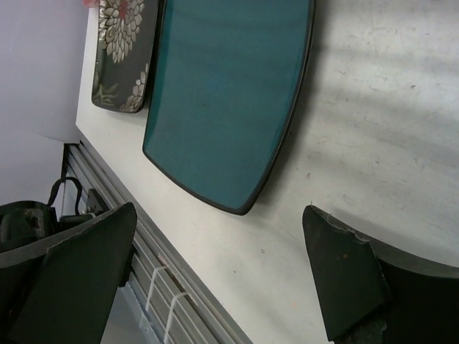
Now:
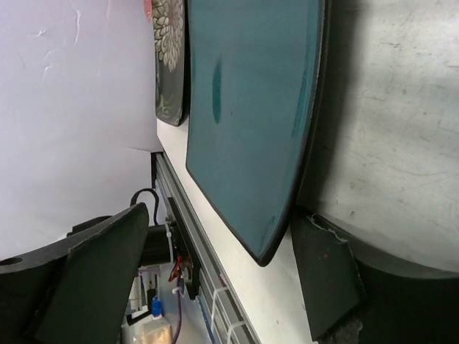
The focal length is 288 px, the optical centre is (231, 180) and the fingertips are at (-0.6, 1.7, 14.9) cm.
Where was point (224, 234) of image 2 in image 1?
[175, 211]
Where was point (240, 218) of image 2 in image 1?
[211, 187]
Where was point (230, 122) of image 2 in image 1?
[202, 111]
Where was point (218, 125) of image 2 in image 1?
[187, 114]
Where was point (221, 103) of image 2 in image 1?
[191, 95]
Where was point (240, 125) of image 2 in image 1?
[216, 115]
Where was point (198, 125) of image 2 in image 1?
[161, 112]
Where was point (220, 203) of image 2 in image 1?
[185, 180]
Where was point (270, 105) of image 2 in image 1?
[251, 102]
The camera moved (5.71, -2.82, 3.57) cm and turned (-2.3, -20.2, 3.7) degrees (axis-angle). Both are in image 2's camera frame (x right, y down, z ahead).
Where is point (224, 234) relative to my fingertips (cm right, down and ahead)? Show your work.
Same point in image 1: (175, 211)
Lens distortion: small
Corrected for the turn = (175, 211) rotated by (2.3, 20.2, -3.7) degrees = (279, 199)
Disparity in x = 279 − 224 = 55 px
Pixels from centre = 279 − 231 = 48 px
Depth = (focal length × move right − pixels from centre × move ahead) / disparity = (288 × 5.71 − 48 × 3.57) / 55 = (1644.48 − 171.36) / 55 = 1473.12 / 55 = 26.8 cm
Right of the camera = (x − centre x) × depth / focal length = (224 − 231) × 26.8 / 288 = -0.7 cm
Down from the camera = (y − centre y) × depth / focal length = (234 − 180) × 26.8 / 288 = 5.0 cm
From the fingertips = (right, down, depth) − fingertips = (-0.7, 5.0, 26.8) − (-0.6, 1.7, 14.9) = (-0.1, 3.3, 11.9) cm
Between the fingers? no
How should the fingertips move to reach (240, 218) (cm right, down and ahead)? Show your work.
Same point in image 1: (211, 187)
Lens distortion: small
Corrected for the turn = (211, 187) rotated by (2.3, 20.2, -3.7) degrees = (315, 173)
Disparity in x = 315 − 240 = 75 px
Pixels from centre = 315 − 231 = 84 px
Depth = (focal length × move right − pixels from centre × move ahead) / disparity = (288 × 5.71 − 84 × 3.57) / 75 = (1644.48 − 299.88) / 75 = 1344.6 / 75 = 17.9 cm
Right of the camera = (x − centre x) × depth / focal length = (240 − 231) × 17.9 / 288 = 0.6 cm
Down from the camera = (y − centre y) × depth / focal length = (218 − 180) × 17.9 / 288 = 2.4 cm
From the fingertips = (right, down, depth) − fingertips = (0.6, 2.4, 17.9) − (-0.6, 1.7, 14.9) = (1.2, 0.7, 3.0) cm
Between the fingers? no
